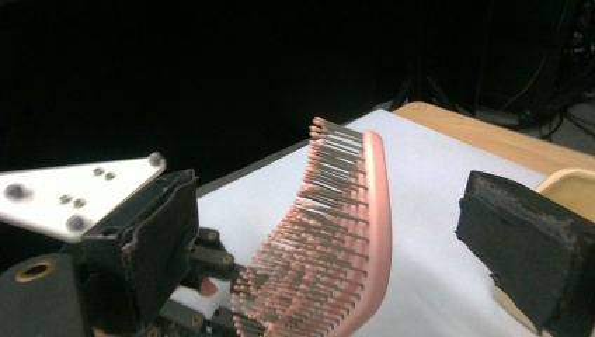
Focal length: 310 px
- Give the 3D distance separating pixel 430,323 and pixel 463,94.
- 135 centimeters
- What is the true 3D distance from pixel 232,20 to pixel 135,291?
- 113 centimeters
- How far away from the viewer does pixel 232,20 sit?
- 105 centimeters
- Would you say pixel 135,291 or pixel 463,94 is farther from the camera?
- Pixel 463,94
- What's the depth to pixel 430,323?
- 27 centimeters
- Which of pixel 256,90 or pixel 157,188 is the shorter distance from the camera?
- Pixel 157,188
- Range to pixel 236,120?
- 124 centimeters
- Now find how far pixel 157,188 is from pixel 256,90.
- 119 centimeters
